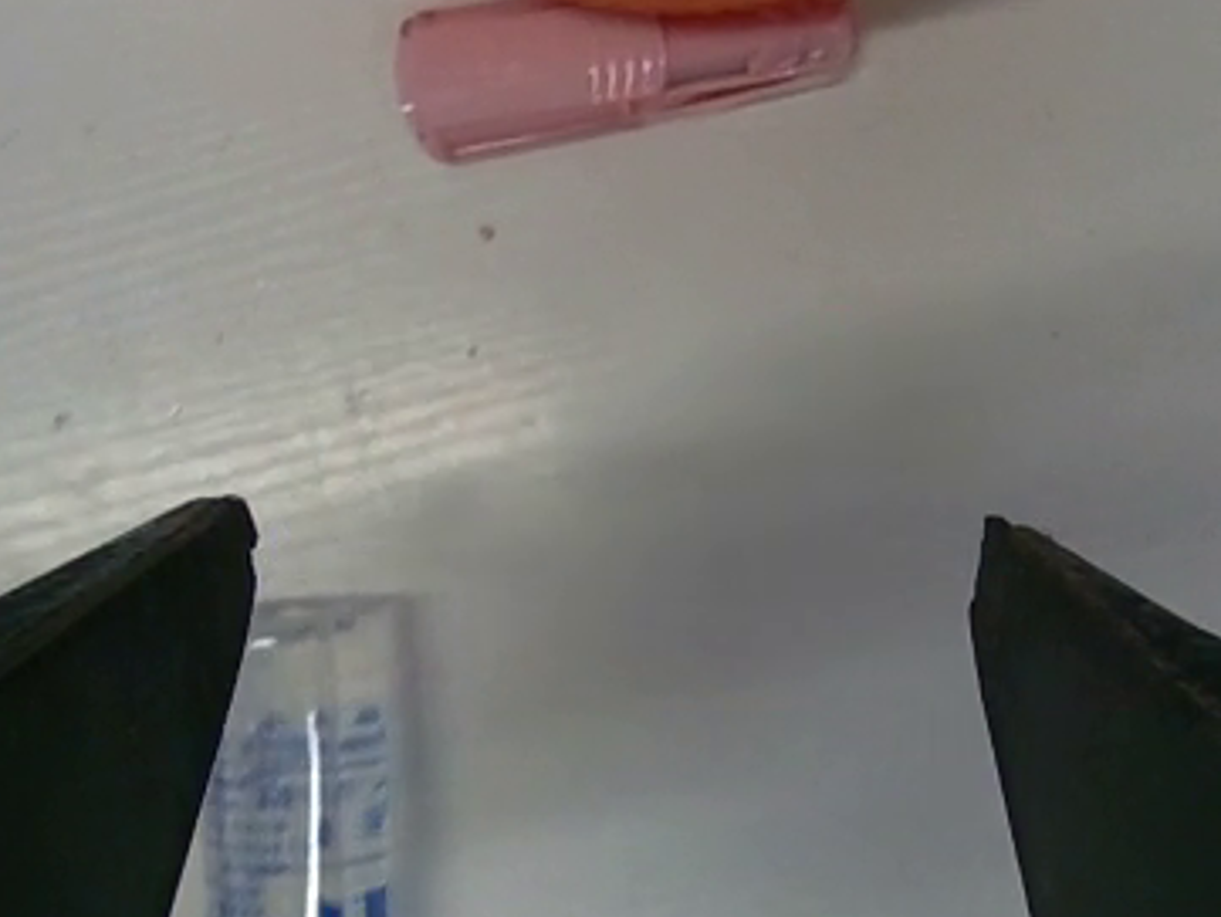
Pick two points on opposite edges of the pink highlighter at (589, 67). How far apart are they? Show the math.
True size ≈ 8.4 cm
Edges: (402, 92), (854, 32)
Apparent size = √((854 − 402)² + (92 − 32)²) = 456 px
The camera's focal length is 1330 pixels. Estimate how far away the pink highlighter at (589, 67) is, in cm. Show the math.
Distance from the camera = focal length × true size / apparent size = 1330 × 8.4 / 456 = 24.5 cm
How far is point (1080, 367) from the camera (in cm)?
25.3
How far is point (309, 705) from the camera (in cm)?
22.8
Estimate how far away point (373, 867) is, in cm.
23.3
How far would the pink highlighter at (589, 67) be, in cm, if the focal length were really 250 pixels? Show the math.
Distance from the camera = focal length × true size / apparent size = 250 × 8.4 / 456 = 4.6 cm
